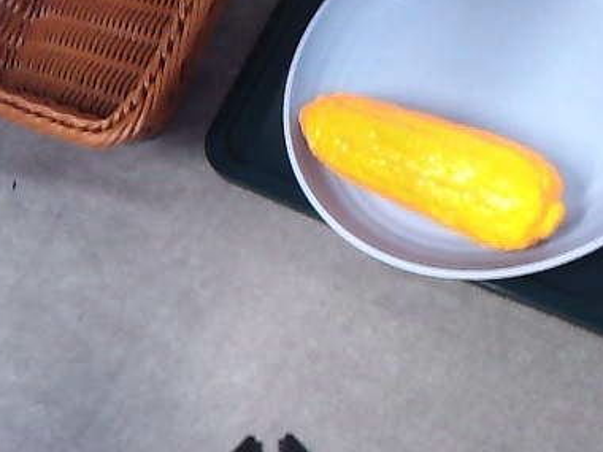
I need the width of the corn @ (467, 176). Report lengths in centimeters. about 4.2 centimeters
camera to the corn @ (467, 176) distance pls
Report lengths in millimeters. about 312 millimeters
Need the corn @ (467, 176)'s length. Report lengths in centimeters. about 13.3 centimeters
